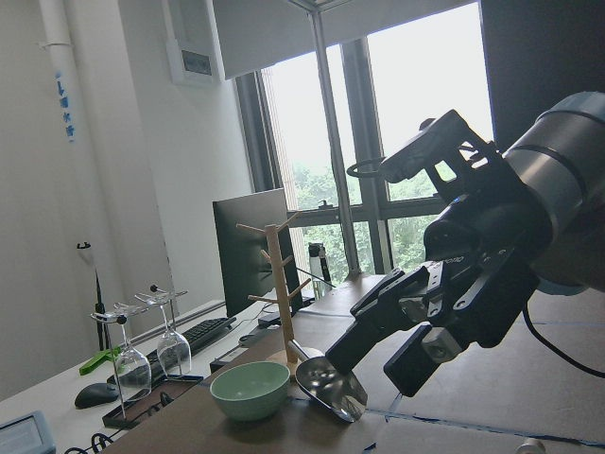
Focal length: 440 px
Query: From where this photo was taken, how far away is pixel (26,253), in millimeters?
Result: ~2537 mm
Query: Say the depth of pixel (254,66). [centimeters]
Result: ~280.8 cm
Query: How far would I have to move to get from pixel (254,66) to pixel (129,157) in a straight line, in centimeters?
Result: ~98.0 cm
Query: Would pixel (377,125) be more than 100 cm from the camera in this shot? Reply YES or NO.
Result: YES
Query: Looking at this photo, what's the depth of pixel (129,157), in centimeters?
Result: ~248.4 cm
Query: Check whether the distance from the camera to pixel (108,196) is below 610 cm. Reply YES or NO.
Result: YES
